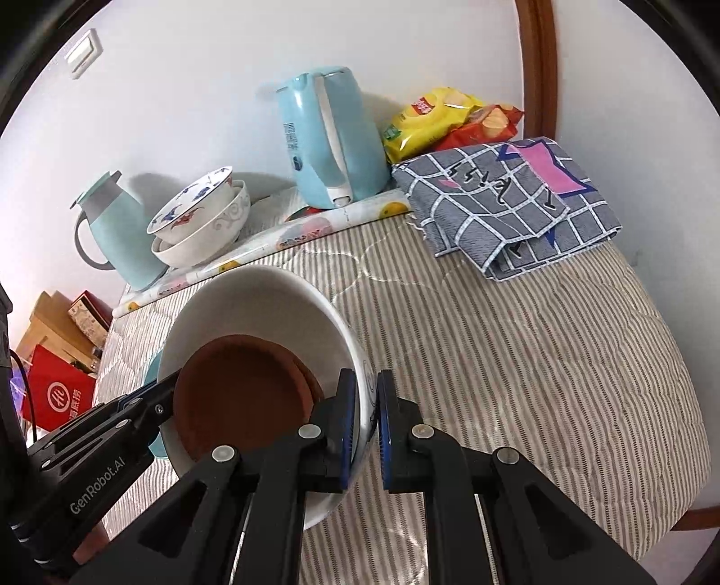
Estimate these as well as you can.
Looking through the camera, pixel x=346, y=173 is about 33.5 cm away.
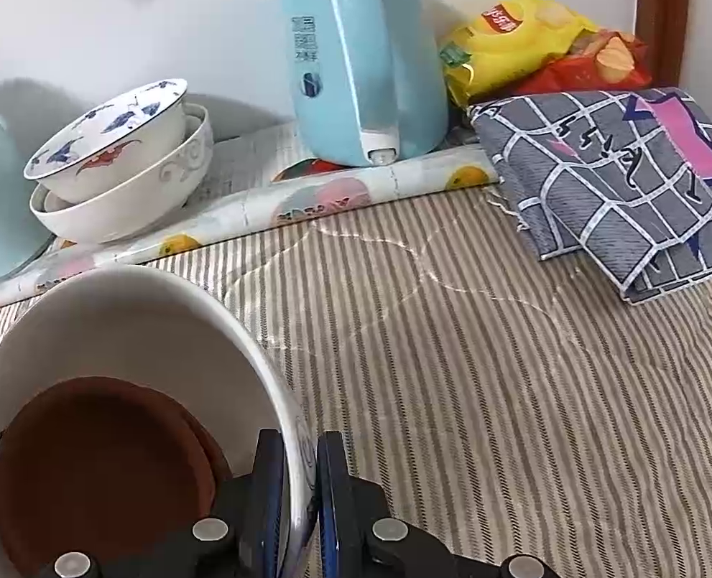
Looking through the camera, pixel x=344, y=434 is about 24.1 cm away.
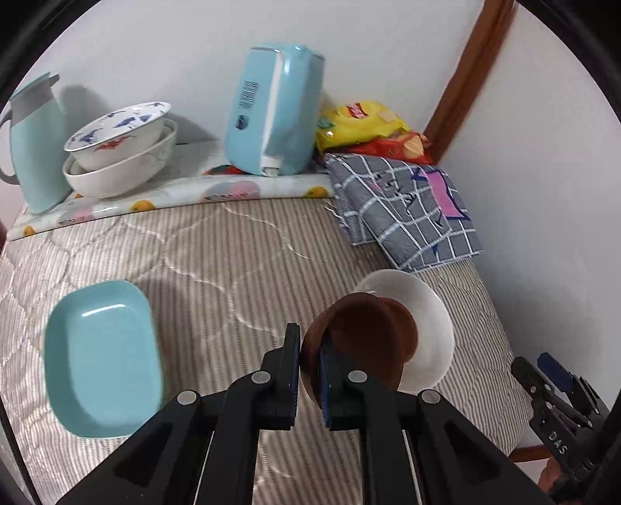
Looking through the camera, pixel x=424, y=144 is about 36.3 cm away.
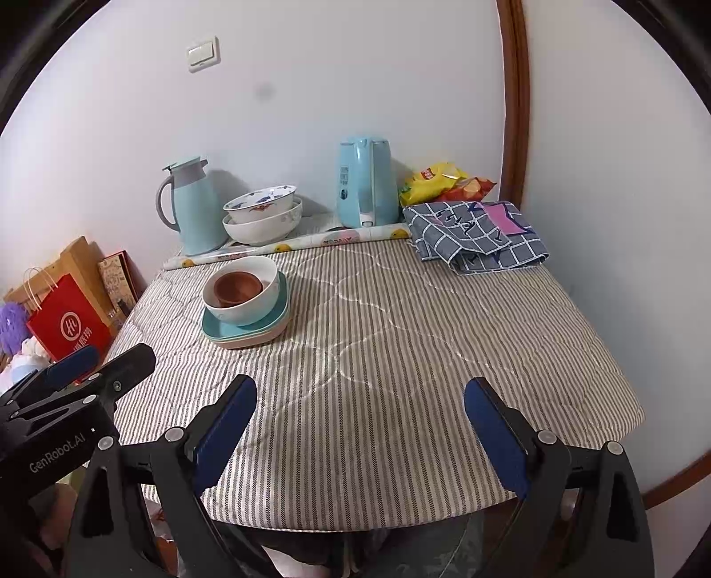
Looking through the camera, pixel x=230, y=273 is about 38.3 cm away.
